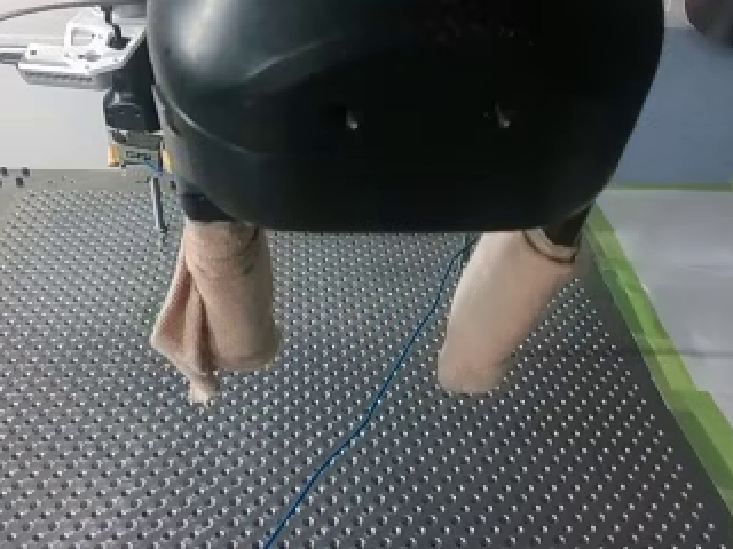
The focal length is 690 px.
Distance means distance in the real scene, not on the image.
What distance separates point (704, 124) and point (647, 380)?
2.231 ft

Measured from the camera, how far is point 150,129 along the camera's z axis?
0.718 metres

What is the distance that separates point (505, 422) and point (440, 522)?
13.4cm

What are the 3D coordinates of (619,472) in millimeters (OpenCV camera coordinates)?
(222, 174, 622)

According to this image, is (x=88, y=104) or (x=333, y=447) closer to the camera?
(x=333, y=447)

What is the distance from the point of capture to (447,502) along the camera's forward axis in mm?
581

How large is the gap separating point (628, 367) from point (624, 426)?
89 millimetres

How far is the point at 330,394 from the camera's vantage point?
2.204 ft

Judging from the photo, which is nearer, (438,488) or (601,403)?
(438,488)

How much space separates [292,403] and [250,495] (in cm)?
11.0

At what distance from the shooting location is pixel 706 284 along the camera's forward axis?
87.2cm

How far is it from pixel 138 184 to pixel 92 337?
331 millimetres

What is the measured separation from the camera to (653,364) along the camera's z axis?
0.742 metres

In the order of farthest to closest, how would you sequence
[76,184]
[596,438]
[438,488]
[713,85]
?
[713,85] > [76,184] > [596,438] > [438,488]

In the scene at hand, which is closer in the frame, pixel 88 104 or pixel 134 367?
pixel 134 367

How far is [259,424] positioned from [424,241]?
1.230 feet

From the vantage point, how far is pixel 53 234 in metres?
0.863

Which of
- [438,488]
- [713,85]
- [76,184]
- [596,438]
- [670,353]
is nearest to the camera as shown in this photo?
[438,488]

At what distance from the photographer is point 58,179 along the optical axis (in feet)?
3.194

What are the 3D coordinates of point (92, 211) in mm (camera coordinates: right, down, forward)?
(-364, -84, 913)

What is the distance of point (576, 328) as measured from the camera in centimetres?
78.5

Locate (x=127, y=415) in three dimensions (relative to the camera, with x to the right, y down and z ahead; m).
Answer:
(-0.222, 0.130, 0.631)

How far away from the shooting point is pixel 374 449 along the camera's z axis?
621 millimetres
